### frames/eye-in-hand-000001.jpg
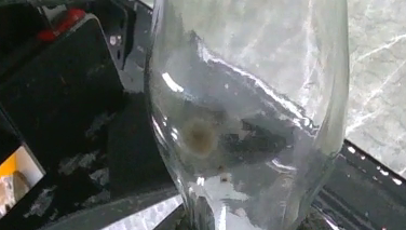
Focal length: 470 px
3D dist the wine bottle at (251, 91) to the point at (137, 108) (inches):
3.5
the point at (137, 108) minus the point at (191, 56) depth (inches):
2.9
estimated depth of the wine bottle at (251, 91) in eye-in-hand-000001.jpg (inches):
4.8
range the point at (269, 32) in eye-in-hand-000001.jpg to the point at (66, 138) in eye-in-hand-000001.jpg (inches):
4.0
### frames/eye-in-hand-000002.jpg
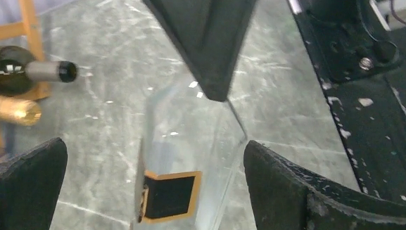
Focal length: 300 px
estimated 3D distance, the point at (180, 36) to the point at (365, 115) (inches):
10.0
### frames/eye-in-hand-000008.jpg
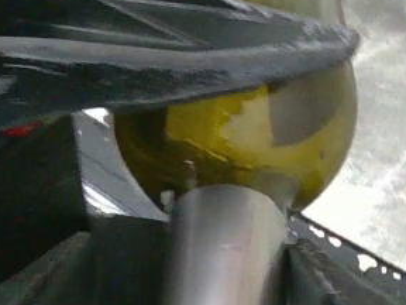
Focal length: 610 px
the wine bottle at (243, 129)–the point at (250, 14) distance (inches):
1.1
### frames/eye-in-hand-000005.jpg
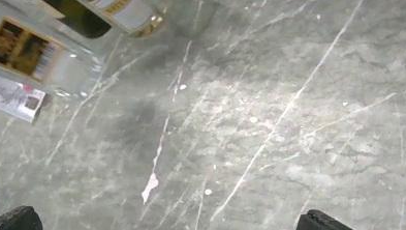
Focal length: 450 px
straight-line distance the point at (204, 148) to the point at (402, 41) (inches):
9.1
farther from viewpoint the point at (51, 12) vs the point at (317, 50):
point at (51, 12)
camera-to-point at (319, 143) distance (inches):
17.9
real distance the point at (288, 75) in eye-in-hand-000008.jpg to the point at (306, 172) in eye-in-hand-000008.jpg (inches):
0.9
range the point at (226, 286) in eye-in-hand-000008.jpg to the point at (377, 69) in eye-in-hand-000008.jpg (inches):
8.1
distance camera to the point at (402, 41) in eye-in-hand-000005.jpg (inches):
17.7
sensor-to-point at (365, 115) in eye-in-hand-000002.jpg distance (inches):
13.4
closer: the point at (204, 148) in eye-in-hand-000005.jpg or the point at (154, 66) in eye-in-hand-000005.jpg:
point at (204, 148) in eye-in-hand-000005.jpg
